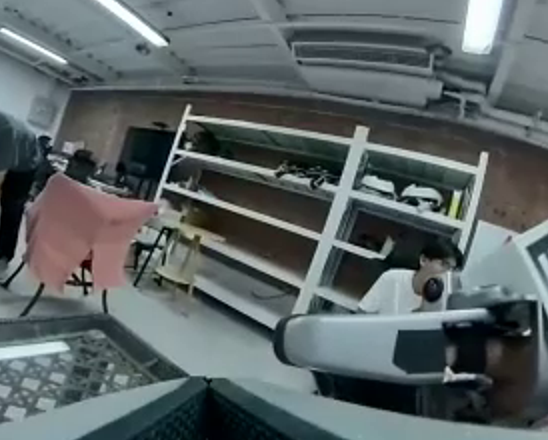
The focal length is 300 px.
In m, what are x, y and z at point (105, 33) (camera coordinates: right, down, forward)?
(-2.370, -2.849, 3.620)

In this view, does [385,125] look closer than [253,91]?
Yes

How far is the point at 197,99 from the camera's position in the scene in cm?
418.4

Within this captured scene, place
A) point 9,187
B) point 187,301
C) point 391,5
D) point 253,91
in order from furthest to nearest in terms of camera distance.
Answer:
point 253,91, point 187,301, point 391,5, point 9,187

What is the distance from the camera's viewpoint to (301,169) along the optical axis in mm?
2810

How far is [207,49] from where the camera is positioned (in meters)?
3.62

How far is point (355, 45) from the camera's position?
254.8 cm

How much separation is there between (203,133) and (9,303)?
2.67 m

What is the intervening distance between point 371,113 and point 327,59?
83.4 cm

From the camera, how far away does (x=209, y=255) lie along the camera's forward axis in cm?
377.7

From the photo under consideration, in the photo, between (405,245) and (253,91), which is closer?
(405,245)

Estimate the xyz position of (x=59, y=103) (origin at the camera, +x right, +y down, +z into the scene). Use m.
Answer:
(-4.511, -2.632, 5.236)

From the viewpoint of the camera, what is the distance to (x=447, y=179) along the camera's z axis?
2591 millimetres

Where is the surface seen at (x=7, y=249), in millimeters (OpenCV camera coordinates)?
(-1893, 201, 1631)

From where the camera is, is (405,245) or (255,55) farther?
(255,55)

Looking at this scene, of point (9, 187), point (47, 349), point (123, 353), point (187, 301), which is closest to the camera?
point (47, 349)

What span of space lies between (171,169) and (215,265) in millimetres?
1312

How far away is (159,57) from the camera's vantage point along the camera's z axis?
3812mm

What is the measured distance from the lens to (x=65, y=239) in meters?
1.27

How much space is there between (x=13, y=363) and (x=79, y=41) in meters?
5.63

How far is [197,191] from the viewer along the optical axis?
348.4cm

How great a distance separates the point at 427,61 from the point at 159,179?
10.521ft

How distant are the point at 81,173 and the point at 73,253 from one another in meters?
3.13
